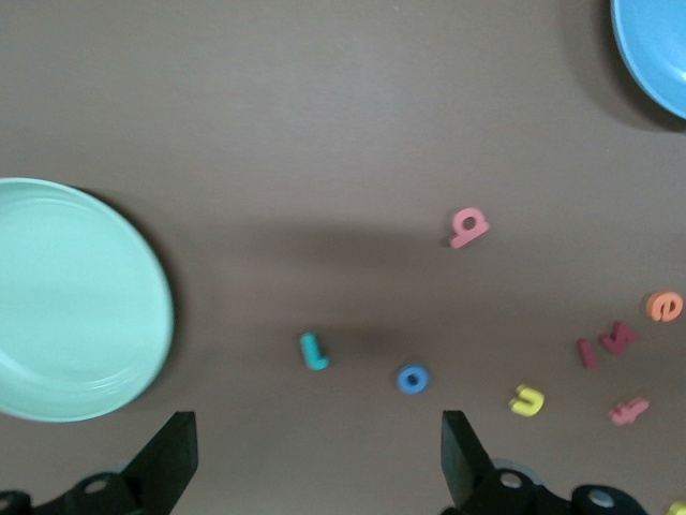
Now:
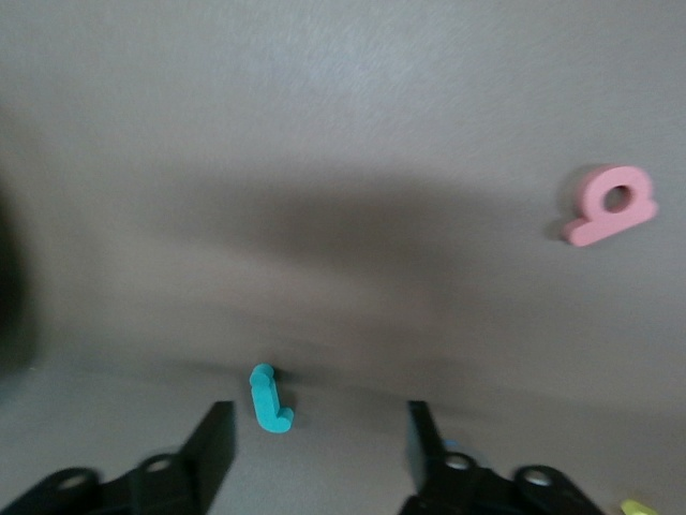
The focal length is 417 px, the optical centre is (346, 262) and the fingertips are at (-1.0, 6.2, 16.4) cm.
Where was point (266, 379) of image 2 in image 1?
[312, 338]
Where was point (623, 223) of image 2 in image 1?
[473, 235]
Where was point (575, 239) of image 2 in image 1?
[453, 245]
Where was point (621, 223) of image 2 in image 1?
[472, 235]
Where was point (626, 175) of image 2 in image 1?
[471, 212]
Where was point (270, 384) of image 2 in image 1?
[313, 342]
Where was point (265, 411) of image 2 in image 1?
[310, 358]
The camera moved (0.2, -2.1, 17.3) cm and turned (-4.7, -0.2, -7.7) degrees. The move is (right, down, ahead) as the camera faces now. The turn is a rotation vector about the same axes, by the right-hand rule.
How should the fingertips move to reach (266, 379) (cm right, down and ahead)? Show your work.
Match in image 1: (312, 338)
Lens distortion: small
Corrected for the turn = (312, 338) rotated by (4.7, 0.2, 7.7) degrees = (306, 298)
Disparity in y = 298 − 379 = -81 px
Pixels from centre = 298 − 262 = 36 px
Depth = (focal length × move down − pixels from centre × move ahead) / disparity = (417 × (-2.1) − 36 × 17.3) / (-81) = (-875.7 − 622.8) / (-81) = -1498.5 / (-81) = 18.5 cm
Right of the camera = (x − centre x) × depth / focal length = (266 − 346) × 18.5 / 417 = -3.5 cm
Down from the camera = (y − centre y) × depth / focal length = (379 − 262) × 18.5 / 417 = 5.2 cm
Offset = (right, down, depth) − fingertips = (-3.5, 5.2, 18.5) − (-1.0, 6.2, 16.4) = (-2.5, -1.0, 2.1) cm
Between the fingers? no
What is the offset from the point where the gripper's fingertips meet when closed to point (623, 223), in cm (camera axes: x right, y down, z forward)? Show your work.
Match in image 1: (473, 235)
Lens distortion: small
Corrected for the turn = (473, 235) rotated by (4.7, 0.2, 7.7) degrees = (480, 218)
Disparity in x = 480 − 623 = -143 px
Pixels from centre = 480 − 346 = 134 px
Depth = (focal length × move right − pixels from centre × move ahead) / disparity = (417 × 0.2 − 134 × 17.3) / (-143) = (83.4 − 2318.2) / (-143) = -2234.8 / (-143) = 15.6 cm
Right of the camera ≈ 10.5 cm
Down from the camera ≈ -1.5 cm
Offset = (right, down, depth) − fingertips = (10.5, -1.5, 15.6) − (-1.0, 6.2, 16.4) = (11.5, -7.7, -0.8) cm
Between the fingers? no
